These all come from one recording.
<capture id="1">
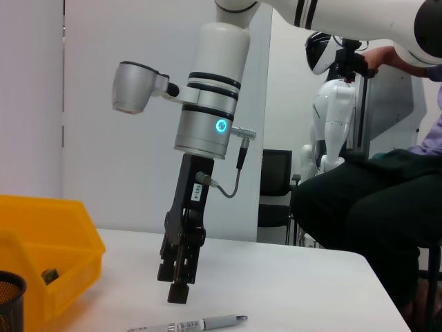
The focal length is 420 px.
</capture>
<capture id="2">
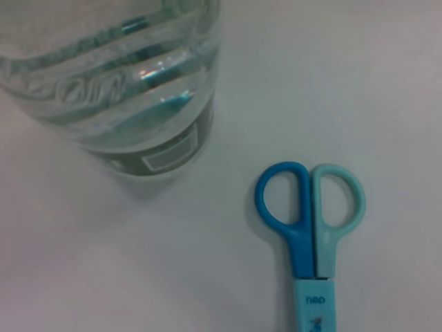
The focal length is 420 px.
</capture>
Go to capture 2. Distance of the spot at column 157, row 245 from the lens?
Roughly 202 millimetres.
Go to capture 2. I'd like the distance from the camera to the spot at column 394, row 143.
Looks like 213 millimetres.
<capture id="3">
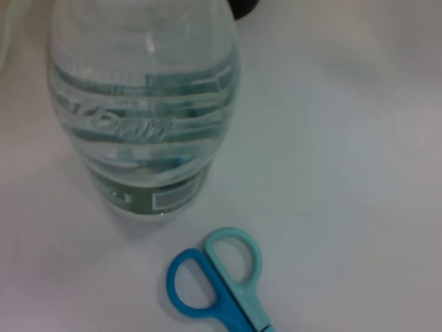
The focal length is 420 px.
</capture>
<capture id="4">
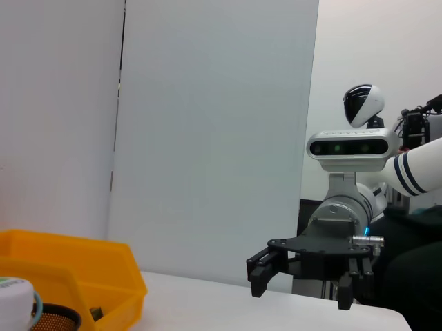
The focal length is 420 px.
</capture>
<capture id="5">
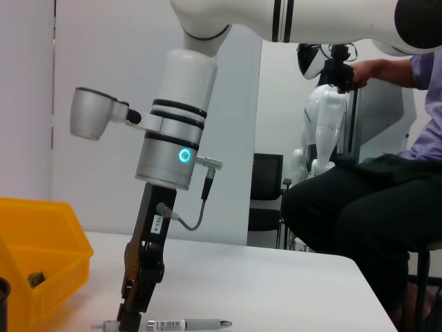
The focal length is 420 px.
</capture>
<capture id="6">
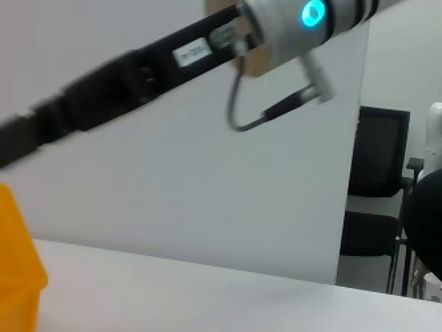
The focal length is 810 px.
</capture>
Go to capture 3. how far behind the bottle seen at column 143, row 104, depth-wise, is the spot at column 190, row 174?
It's 42 millimetres farther away.
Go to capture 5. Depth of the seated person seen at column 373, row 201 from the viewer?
Roughly 1021 millimetres from the viewpoint.
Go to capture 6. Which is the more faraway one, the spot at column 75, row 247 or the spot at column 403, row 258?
I'd go with the spot at column 403, row 258.
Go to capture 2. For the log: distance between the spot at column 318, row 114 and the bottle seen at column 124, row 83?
Somewhere around 142 millimetres.
